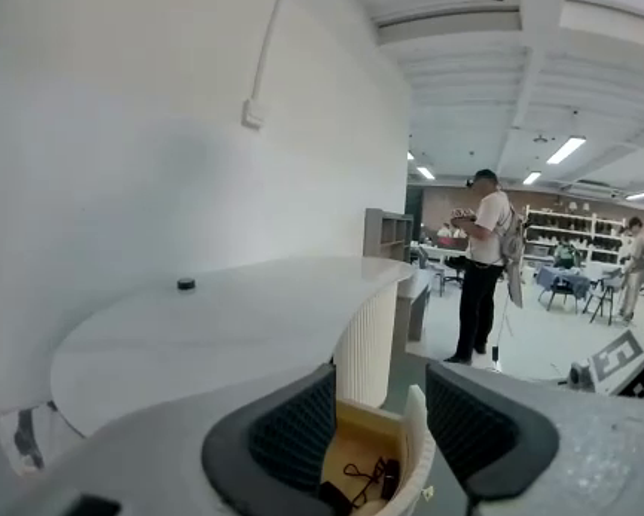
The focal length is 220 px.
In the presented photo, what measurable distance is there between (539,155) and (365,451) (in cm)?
515.5

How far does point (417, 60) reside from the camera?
1.641m

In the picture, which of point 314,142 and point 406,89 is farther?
point 406,89

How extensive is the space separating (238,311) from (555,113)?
3.701 m

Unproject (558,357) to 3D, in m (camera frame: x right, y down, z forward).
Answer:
(2.406, 1.111, 1.435)

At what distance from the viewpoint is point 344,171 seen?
124.0 centimetres

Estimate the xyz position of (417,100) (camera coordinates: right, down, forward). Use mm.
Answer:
(1116, -2073, 2394)

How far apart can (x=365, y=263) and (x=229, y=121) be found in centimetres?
79.2

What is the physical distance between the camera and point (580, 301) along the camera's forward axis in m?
2.307

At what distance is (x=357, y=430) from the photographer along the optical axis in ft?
1.263

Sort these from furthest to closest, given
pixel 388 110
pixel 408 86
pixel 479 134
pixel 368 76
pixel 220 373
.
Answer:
pixel 479 134 > pixel 408 86 > pixel 388 110 > pixel 368 76 > pixel 220 373

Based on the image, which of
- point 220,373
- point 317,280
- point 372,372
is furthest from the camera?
point 372,372

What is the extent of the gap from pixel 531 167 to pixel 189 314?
570.9cm

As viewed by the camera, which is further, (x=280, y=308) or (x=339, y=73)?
(x=339, y=73)

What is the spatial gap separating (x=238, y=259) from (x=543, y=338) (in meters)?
3.215

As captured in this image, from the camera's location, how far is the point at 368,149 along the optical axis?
1422 mm

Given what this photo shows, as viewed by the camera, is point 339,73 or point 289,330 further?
point 339,73

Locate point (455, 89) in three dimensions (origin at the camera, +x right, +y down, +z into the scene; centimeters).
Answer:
(141.5, -198.5, 193.5)

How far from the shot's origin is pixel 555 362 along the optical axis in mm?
1395

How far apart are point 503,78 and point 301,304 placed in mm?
2789

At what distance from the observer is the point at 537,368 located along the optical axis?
4.644ft

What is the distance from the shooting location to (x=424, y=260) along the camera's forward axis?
363.9 cm

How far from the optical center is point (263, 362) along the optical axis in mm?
336
